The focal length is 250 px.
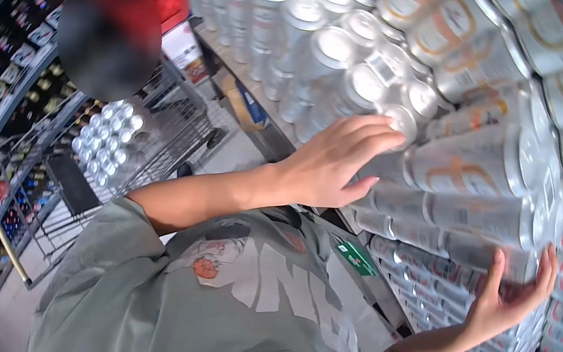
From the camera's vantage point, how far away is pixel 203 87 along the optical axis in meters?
1.331

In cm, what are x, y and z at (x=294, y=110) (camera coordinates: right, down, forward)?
(3.0, -14.0, 52.7)

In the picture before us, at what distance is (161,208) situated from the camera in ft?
0.975

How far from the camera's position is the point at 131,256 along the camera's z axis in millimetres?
202

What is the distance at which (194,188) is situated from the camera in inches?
11.63

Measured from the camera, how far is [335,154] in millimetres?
273

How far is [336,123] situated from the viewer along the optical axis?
0.970ft

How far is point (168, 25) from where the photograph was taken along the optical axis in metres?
1.028

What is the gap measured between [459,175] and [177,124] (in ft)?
3.472

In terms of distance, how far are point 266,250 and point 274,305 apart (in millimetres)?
99

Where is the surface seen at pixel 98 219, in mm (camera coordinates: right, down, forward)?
(-213, 50, 233)

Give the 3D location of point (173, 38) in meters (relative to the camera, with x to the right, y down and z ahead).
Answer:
(-0.502, -0.689, 1.008)

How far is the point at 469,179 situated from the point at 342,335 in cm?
22.2

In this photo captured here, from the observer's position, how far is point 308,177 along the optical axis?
11.10 inches

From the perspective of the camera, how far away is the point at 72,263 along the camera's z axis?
0.163 m

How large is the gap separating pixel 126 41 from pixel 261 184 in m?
1.104

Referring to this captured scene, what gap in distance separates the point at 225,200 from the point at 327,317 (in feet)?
0.626

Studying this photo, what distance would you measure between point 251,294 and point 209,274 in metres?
0.044
